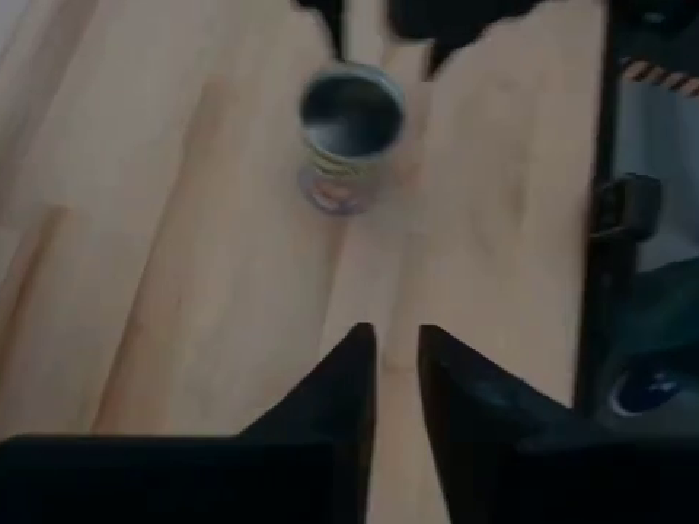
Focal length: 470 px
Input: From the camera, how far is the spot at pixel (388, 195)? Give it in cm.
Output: approximately 39.0 cm
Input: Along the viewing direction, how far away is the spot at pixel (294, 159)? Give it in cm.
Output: approximately 38.9 cm
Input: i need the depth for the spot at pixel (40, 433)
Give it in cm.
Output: approximately 32.0 cm
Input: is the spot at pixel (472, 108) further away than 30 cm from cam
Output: yes
